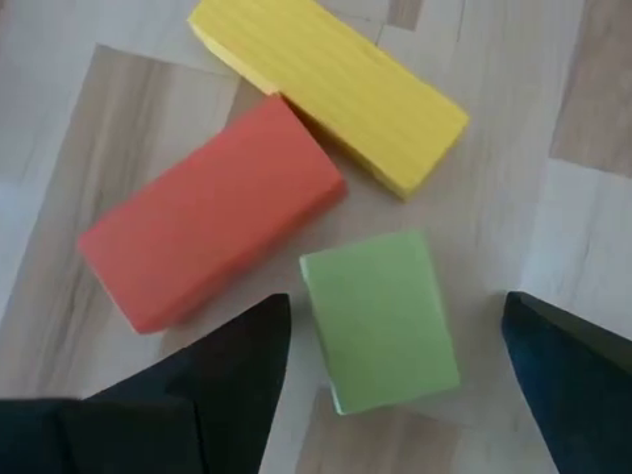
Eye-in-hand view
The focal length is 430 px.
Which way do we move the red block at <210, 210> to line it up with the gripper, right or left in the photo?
right
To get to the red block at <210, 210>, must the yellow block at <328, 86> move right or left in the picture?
left
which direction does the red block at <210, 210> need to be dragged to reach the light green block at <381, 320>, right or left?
right
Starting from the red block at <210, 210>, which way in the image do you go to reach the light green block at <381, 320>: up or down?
down
